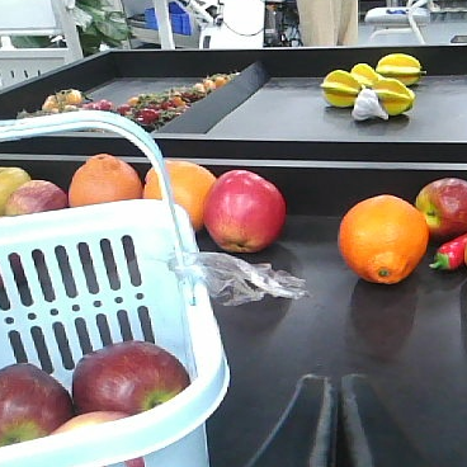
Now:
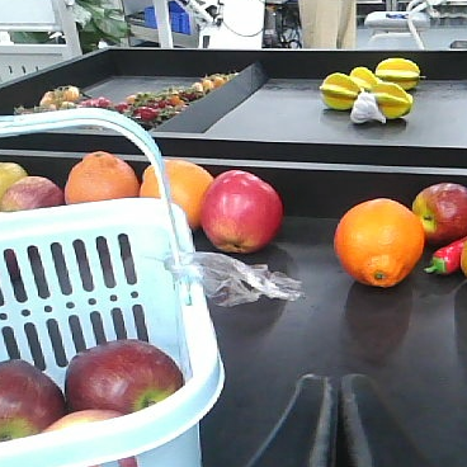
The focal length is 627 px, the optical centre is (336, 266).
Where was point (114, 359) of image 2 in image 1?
[121, 361]
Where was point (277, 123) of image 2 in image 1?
[279, 122]
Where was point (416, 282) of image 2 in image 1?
[421, 278]
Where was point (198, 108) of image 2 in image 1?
[199, 109]
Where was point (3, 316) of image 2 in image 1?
[9, 320]
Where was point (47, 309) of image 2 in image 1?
[53, 312]
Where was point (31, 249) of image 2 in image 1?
[35, 252]
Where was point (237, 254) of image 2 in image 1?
[241, 254]
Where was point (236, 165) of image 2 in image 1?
[239, 165]
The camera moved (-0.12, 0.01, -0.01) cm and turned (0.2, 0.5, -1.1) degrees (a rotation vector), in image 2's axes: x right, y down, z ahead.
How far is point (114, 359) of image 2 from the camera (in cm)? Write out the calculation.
In image 1: (121, 361)
Lens distortion: small
Corrected for the turn = (121, 361) rotated by (-0.2, -0.5, 1.1) degrees = (113, 359)
Parallax in x = 113 - 114 = -1 px, too small to triangulate
Estimated depth: about 44.8 cm
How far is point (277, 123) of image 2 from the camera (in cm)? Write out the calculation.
In image 1: (279, 122)
Lens distortion: small
Corrected for the turn = (279, 122) rotated by (-0.2, -0.5, 1.1) degrees = (276, 123)
Parallax in x = 276 - 277 = -1 px, too small to triangulate
Estimated depth: about 124.5 cm
